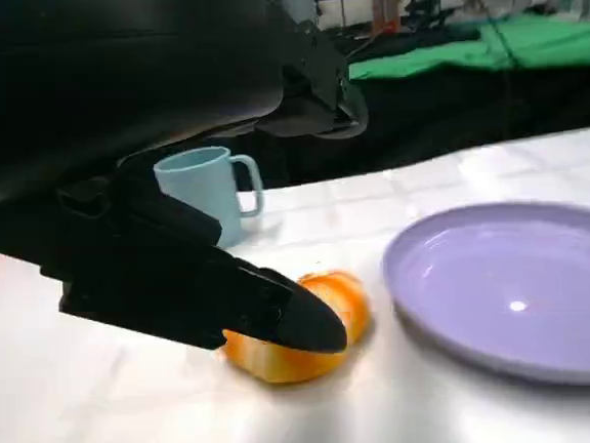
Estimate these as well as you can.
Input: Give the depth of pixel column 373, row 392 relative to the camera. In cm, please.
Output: Approximately 23.7 centimetres.
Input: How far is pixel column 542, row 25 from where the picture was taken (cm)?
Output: Estimated at 103.1 centimetres.
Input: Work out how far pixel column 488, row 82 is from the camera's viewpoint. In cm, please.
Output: That's 78.0 centimetres.
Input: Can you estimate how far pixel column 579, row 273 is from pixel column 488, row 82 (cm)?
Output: Just about 60.4 centimetres.
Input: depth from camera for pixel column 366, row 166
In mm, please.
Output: I'd estimate 818 millimetres.
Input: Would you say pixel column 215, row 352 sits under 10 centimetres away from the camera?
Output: No.
